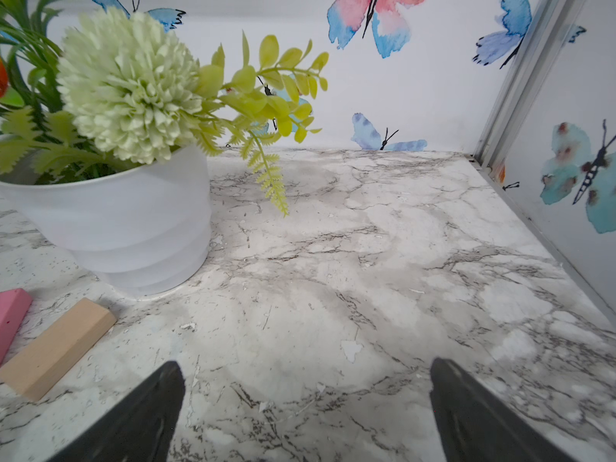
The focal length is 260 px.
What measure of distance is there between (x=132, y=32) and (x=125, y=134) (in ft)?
0.139

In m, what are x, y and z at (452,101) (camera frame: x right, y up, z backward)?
(0.225, 0.189, -0.412)

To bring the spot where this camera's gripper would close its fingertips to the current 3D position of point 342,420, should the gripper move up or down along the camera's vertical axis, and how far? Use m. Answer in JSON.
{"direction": "down", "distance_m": 0.061}

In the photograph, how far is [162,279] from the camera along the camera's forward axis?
21.0 cm

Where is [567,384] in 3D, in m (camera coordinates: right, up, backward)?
(0.181, -0.100, -0.186)

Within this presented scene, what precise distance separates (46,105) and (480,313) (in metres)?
0.326

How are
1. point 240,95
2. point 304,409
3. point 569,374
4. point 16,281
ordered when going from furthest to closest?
point 16,281 → point 569,374 → point 304,409 → point 240,95

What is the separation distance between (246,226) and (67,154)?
0.550ft

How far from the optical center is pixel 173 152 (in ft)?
0.522

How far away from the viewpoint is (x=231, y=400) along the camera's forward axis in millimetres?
168

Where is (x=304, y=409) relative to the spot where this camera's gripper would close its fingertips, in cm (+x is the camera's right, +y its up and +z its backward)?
(-0.1, -5.6, -7.1)

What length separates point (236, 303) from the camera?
0.220 meters

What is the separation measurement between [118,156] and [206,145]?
0.148 ft

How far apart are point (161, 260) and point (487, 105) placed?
495 mm

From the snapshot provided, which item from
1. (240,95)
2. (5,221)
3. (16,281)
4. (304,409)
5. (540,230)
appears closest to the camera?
(240,95)

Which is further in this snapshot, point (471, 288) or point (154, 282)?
point (471, 288)

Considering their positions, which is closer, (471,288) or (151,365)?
(151,365)

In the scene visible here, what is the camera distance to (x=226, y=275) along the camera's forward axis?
24.1 centimetres

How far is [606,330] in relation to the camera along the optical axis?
0.216m

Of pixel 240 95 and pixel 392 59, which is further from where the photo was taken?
pixel 392 59

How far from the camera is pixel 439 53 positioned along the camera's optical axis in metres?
0.377

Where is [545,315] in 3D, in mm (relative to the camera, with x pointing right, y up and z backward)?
(201, -67, -225)

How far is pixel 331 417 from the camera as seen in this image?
16.4 centimetres

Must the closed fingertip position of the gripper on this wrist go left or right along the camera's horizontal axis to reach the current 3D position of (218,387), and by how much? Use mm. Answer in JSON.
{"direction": "left", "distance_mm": 59}

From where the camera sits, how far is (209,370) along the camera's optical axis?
180 millimetres

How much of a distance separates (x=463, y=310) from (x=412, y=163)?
0.842ft

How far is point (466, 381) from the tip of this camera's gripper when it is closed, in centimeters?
5.4
